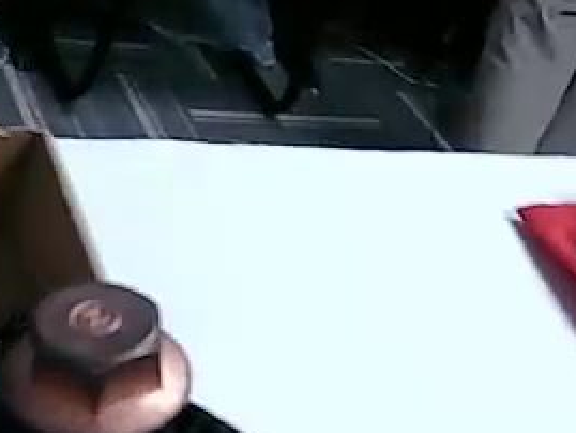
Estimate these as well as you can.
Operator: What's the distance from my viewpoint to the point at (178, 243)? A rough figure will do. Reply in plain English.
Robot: I'd estimate 44 cm.
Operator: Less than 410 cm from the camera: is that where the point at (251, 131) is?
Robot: Yes.
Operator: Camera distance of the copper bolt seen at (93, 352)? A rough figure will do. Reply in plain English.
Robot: Looks like 10 cm.
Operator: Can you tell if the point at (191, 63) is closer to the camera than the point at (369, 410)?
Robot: No.
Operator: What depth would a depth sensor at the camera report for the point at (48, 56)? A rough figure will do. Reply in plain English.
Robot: The point at (48, 56) sits about 188 cm away.
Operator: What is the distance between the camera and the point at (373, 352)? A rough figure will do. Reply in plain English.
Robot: 43 cm from the camera.
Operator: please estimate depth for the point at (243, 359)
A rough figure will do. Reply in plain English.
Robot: Close to 40 cm.
